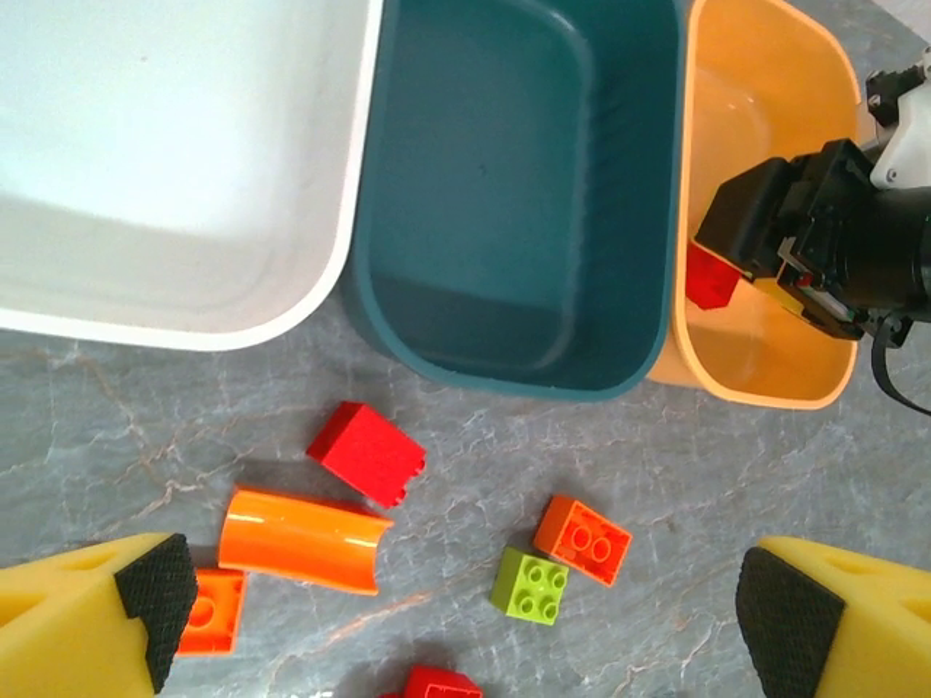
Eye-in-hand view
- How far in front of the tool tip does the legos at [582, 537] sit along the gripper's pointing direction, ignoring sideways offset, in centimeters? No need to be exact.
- That'd be 17 cm.
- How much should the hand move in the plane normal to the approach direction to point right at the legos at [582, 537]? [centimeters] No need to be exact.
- The gripper should go 6 cm to the right and 16 cm down.
